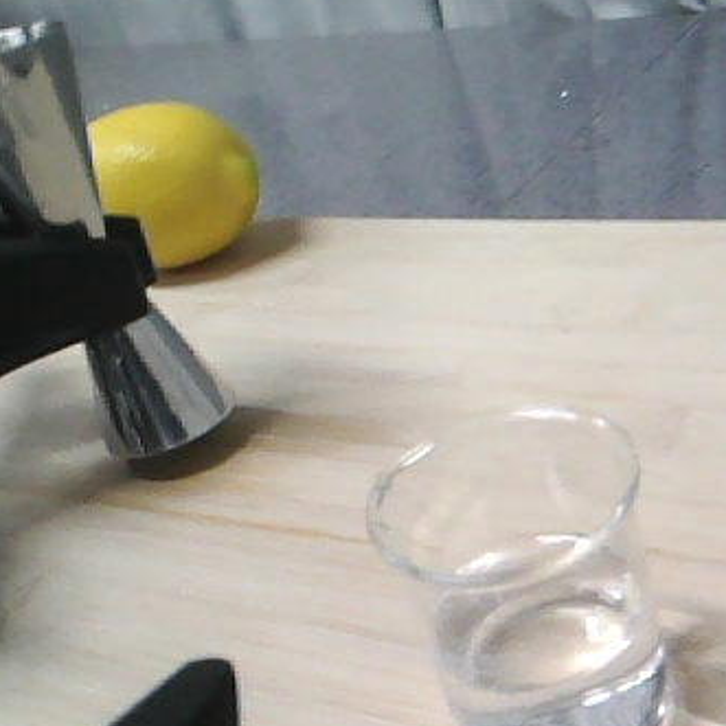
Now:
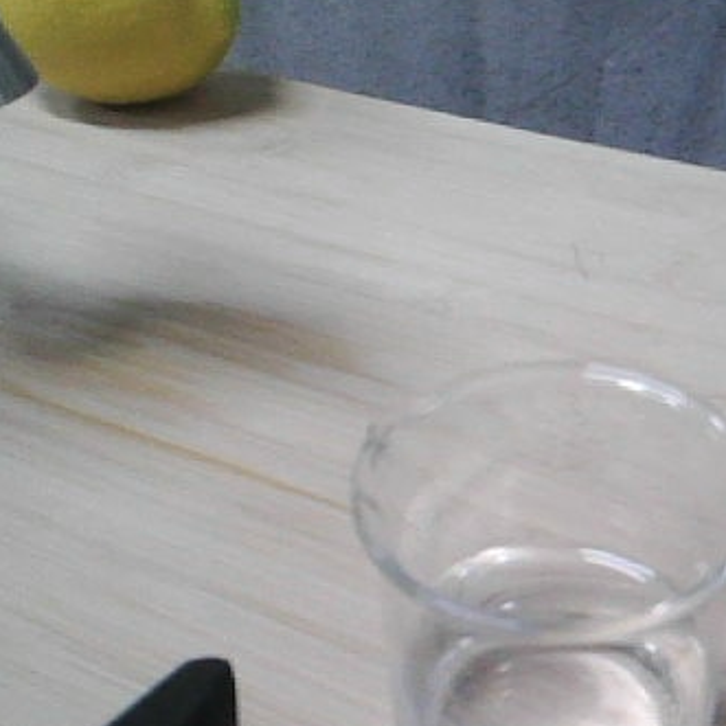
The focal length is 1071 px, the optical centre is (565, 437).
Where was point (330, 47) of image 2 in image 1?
[342, 178]
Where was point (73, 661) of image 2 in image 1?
hidden
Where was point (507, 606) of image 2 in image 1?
[505, 581]
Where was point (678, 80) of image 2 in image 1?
[641, 143]
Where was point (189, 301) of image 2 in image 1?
[258, 414]
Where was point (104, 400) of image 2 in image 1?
[206, 501]
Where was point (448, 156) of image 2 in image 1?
[447, 254]
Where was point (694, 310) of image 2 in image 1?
[657, 342]
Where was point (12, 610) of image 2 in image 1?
[166, 662]
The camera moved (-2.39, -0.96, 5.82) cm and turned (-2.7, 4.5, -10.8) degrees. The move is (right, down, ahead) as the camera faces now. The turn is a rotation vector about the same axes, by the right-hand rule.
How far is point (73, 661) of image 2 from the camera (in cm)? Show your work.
In image 1: hidden, so can't triangulate
Depth ≈ 18.0 cm
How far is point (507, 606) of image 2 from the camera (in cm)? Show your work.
In image 1: (505, 581)
Lens distortion: small
With the camera's turn undone = (505, 581) rotated by (2.7, -4.5, 10.8) degrees = (400, 509)
Disparity in x = 400 - 507 = -107 px
Pixels from centre = 400 - 565 = -165 px
Depth = (focal length · move right - pixels from centre · move ahead) / disparity = (1071 · (-2.39) - (-165) · 5.82) / (-107) = (-2559.69 - (-960.3)) / (-107) = -1599.39 / (-107) = 14.9 cm
